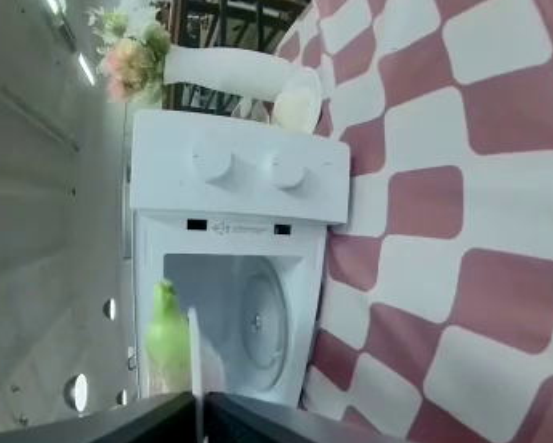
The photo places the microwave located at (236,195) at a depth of 0.24 metres.
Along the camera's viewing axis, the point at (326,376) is 0.30 metres out.
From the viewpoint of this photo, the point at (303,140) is 0.27 metres away.
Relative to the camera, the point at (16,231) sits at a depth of 2.18 metres.
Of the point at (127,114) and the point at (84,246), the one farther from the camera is the point at (127,114).
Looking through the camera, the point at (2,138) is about 1.86 metres away.
